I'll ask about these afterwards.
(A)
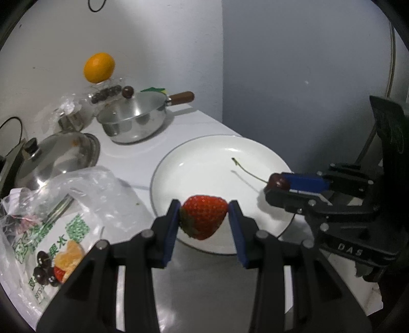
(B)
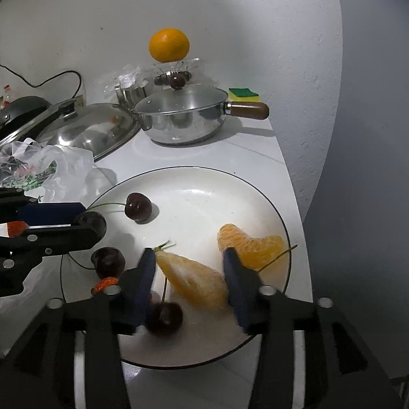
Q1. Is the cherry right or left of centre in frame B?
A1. left

